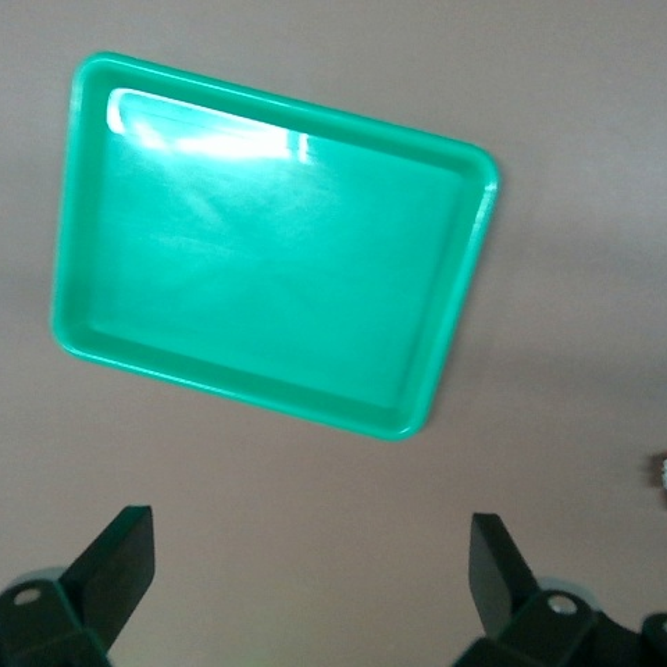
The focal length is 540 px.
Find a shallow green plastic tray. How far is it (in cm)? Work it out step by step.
Position in the image: (245, 396)
Edges: (61, 197), (463, 301)
Span in the image = sqrt((463 - 61)^2 + (301 - 197)^2) = 415 px
Actual span: about 33.8 cm
Distance from the camera = focal length * actual span / span in the image = 540 * 33.8 / 415 = 44.0 cm
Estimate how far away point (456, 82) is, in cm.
41.4
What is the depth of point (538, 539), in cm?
52.4
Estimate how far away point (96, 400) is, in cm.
51.4
